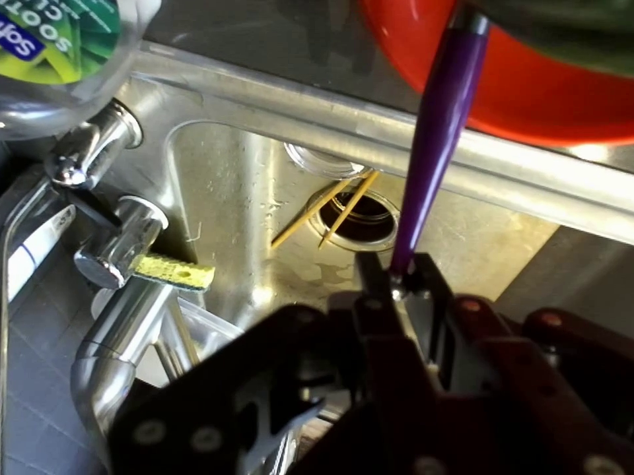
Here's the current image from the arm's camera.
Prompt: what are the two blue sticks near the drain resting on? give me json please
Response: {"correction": "the sticks aren't blue, they're a yellowish wood colour", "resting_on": "the sink, partly over the drain opening"}

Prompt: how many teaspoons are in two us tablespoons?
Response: there are six teaspoons in two us tablespoons.

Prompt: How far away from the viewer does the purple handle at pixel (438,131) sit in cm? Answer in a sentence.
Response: The estimated depth of the purple handle at pixel (438,131) from the camera is 13.5 cm.

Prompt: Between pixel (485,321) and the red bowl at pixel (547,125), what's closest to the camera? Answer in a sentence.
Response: Measured from the camera, the closer of pixel (485,321) and the red bowl at pixel (547,125) is pixel (485,321).

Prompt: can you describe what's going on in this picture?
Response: a dark gripper is holding something with a purple handle over a metal kitchen sink. two thin wooden sticks lie by the drain, and there's a tap with a yellow sponge next to it on the left. a red-orange bowl or dish sits at the top right, and a clear plastic container with a green label is at the top left.

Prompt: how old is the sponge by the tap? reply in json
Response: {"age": null, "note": "can't tell the sponge's age from a photo"}

